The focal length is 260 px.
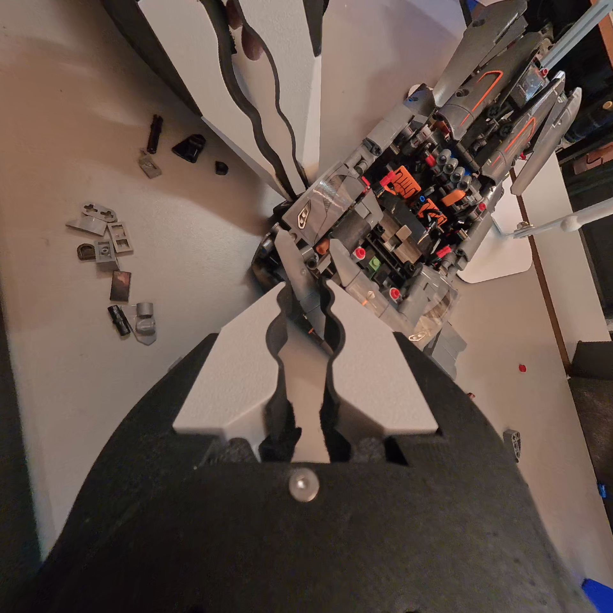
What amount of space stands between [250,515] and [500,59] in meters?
0.298

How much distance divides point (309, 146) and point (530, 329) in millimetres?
341

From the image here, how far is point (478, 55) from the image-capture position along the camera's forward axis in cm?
18.4

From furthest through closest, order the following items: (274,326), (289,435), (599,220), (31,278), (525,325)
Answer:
(599,220) > (525,325) > (289,435) > (31,278) > (274,326)

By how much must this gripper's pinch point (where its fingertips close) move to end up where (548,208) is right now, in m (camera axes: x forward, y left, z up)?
(0.237, -0.366, 0.134)

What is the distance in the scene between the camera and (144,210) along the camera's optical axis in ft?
0.492

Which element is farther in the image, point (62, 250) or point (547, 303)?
point (547, 303)

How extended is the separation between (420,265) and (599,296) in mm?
1240

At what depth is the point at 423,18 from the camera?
0.316m

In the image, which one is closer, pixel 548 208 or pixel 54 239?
pixel 54 239

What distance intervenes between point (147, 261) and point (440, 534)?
16.6cm

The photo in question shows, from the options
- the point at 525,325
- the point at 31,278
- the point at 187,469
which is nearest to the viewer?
the point at 187,469

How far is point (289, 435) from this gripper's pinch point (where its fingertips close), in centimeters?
10.0

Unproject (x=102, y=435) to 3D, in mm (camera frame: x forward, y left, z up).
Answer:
(126, 100, -63)

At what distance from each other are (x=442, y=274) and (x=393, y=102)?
210mm

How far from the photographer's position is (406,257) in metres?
0.172

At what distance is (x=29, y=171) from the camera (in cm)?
13.0

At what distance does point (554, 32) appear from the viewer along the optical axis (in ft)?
4.139

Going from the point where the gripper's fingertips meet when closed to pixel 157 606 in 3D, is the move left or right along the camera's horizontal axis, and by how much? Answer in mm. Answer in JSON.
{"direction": "left", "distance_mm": 22}

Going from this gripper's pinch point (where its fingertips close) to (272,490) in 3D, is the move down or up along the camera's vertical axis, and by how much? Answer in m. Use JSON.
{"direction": "down", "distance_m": 0.049}

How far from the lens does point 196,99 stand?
0.126 m

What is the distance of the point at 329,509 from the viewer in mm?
46

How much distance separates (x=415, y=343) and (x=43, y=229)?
20.7 cm

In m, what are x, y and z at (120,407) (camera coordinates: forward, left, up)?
(0.131, 0.095, -0.052)

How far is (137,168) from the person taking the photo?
15.2cm

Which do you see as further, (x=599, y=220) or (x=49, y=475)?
(x=599, y=220)

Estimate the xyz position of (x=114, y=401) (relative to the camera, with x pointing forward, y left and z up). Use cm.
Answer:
(13.0, 9.7, -4.8)
